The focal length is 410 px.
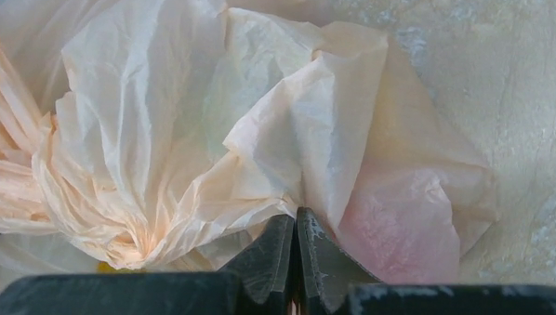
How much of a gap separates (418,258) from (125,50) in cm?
14.2

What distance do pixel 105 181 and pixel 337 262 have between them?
0.317 feet

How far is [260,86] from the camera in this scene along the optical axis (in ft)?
0.48

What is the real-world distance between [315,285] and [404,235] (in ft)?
0.32

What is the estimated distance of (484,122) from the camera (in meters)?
0.23

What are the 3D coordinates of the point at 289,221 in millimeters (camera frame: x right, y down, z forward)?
(4, 20, 125)

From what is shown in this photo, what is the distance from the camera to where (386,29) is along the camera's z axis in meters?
0.26

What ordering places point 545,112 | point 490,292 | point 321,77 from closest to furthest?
point 490,292
point 321,77
point 545,112

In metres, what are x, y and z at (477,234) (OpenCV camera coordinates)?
(0.110, 0.042, 0.215)

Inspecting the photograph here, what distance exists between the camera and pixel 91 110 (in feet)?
0.49

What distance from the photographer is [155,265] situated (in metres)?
0.15

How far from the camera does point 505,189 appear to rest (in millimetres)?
223

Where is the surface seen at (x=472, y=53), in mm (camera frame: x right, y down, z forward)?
(118, -63, 235)

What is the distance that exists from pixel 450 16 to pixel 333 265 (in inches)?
8.34

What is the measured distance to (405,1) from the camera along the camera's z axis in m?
0.26

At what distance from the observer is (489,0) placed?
0.758 feet

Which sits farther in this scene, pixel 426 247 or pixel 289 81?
pixel 426 247

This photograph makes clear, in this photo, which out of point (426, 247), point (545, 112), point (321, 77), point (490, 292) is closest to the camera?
point (490, 292)

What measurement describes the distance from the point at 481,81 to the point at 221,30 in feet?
0.54

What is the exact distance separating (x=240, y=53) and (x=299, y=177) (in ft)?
0.17

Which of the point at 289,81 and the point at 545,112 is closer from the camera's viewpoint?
the point at 289,81

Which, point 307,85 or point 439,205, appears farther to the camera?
point 439,205

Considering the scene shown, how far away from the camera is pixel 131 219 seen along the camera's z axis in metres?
0.15
